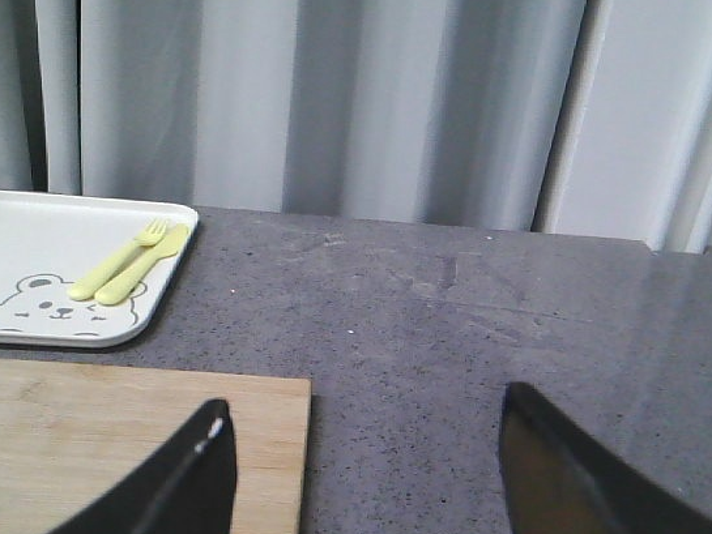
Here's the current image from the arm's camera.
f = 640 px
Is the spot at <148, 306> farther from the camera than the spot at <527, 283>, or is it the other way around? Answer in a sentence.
That's the spot at <527, 283>.
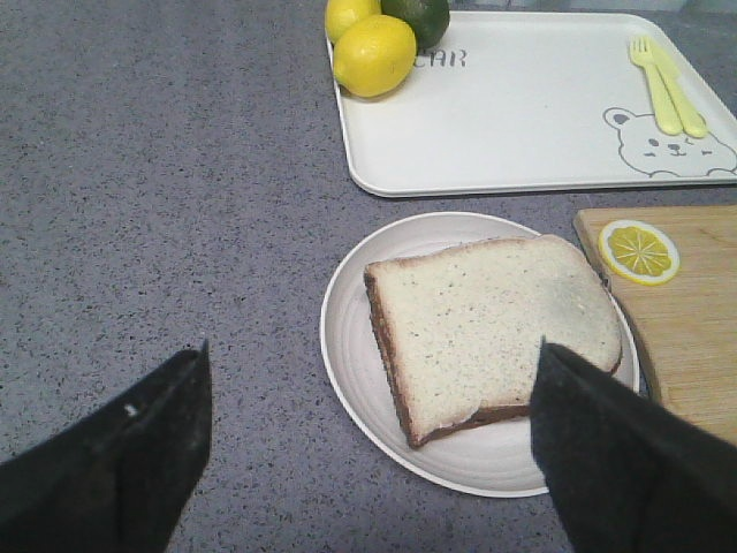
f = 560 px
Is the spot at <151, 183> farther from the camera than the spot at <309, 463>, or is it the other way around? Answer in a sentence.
That's the spot at <151, 183>.
